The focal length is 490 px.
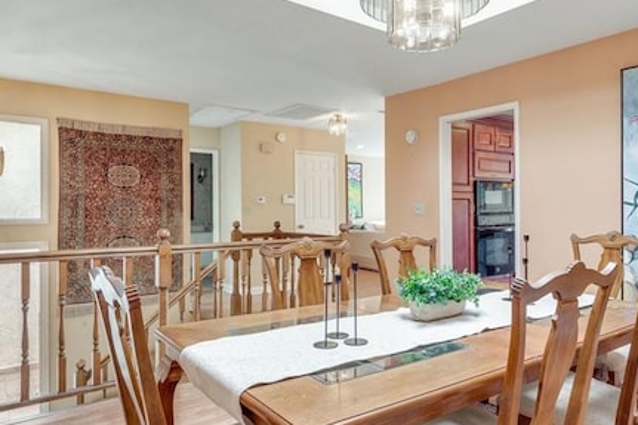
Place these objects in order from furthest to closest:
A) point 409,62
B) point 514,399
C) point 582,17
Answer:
point 409,62, point 582,17, point 514,399

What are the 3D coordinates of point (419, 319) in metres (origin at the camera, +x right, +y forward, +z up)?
(0.39, 1.86, -0.42)

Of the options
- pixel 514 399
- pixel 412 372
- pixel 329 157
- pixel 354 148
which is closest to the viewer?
pixel 514 399

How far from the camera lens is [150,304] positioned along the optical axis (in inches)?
214

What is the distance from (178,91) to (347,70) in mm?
1903

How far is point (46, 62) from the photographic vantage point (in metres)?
4.34

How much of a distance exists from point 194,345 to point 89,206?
13.4 feet

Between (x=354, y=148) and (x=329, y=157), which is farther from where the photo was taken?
(x=354, y=148)

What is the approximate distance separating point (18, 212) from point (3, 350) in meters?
1.37

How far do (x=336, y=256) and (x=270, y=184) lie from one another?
4871 mm

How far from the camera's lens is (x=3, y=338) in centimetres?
498

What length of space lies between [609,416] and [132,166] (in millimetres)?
5041

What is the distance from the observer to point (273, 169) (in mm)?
7249

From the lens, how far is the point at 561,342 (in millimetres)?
1122

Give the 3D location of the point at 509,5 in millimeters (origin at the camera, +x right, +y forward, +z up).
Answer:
(1229, 3150, 1322)

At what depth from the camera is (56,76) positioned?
15.6 ft

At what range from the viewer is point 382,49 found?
3880 millimetres

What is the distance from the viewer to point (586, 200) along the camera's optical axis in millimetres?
3573

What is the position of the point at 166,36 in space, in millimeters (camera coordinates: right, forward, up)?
(-1068, 3661, 1238)

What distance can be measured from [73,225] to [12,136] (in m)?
0.98

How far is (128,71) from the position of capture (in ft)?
15.1

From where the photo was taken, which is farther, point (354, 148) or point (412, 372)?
point (354, 148)

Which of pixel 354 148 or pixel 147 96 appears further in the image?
pixel 354 148
